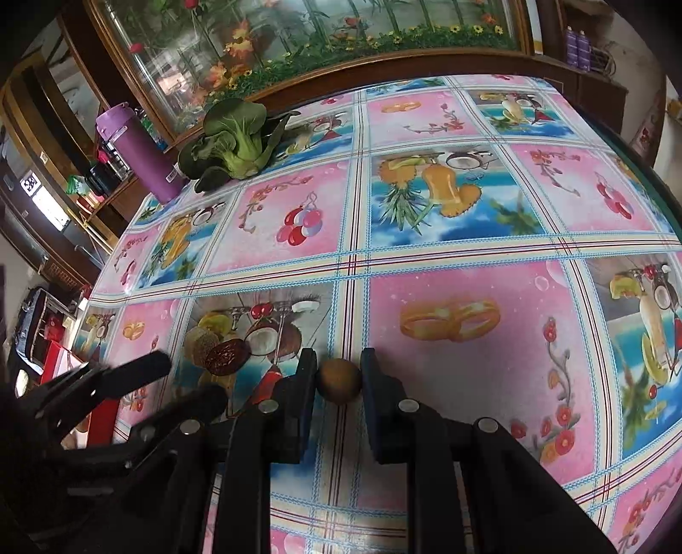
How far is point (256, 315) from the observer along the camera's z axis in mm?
166

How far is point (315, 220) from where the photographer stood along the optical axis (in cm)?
20.0

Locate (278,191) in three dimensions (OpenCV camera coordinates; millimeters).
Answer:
(-60, -96, 245)

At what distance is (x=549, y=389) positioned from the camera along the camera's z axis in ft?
0.288

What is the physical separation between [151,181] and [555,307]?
53.4cm

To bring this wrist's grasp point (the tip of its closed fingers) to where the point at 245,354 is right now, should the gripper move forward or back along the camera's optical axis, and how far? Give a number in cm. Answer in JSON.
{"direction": "forward", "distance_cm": 2.3}

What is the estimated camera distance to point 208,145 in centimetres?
24.0

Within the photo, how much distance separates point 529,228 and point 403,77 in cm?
101.4

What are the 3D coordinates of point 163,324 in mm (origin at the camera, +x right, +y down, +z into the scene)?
(-157, 32, 196)

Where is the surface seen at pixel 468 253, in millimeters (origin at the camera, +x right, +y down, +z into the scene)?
(77, -21, 142)

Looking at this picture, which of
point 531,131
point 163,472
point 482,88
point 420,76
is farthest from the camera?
point 420,76

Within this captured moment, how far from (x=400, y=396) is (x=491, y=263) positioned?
98 mm

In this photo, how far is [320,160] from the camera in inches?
10.07

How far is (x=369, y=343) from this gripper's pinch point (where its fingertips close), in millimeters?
18

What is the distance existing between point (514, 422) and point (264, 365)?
5.36 inches

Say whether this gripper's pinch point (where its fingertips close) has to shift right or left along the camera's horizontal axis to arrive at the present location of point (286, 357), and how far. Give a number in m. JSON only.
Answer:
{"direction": "left", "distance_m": 0.030}

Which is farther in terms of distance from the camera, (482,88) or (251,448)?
(482,88)

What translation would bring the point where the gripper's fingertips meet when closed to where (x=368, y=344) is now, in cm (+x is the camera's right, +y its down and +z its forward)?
(1.4, -0.8, 0.3)

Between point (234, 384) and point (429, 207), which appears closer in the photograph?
point (234, 384)

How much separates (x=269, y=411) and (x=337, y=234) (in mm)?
134

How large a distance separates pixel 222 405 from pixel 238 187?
259 millimetres

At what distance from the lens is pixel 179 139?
3.275 ft

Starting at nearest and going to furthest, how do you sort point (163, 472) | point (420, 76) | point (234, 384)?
point (163, 472) → point (234, 384) → point (420, 76)

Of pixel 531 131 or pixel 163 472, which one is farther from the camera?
pixel 531 131

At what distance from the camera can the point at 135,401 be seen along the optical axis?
16.1cm

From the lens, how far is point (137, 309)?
22.6 cm

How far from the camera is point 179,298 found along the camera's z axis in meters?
0.205
